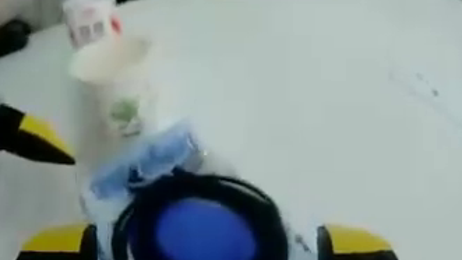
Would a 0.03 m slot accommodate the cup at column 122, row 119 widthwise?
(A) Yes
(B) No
B
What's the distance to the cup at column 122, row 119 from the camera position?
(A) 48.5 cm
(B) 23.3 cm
B
